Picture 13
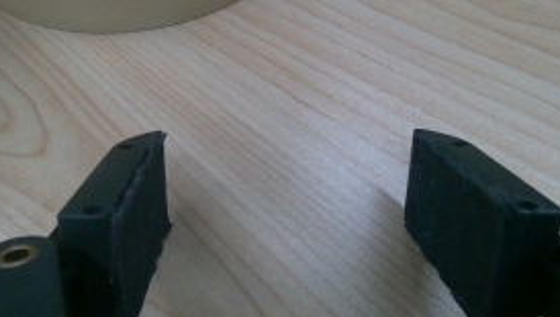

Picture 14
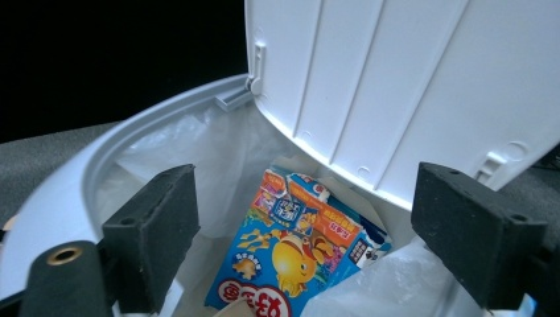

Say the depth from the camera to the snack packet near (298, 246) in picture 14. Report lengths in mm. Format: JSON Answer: {"value_mm": 247}
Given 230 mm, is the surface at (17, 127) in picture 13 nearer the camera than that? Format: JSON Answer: {"value": true}
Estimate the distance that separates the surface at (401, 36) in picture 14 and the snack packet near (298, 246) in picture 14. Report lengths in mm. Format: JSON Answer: {"value_mm": 181}
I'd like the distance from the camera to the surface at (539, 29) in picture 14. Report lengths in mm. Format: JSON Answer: {"value_mm": 97}
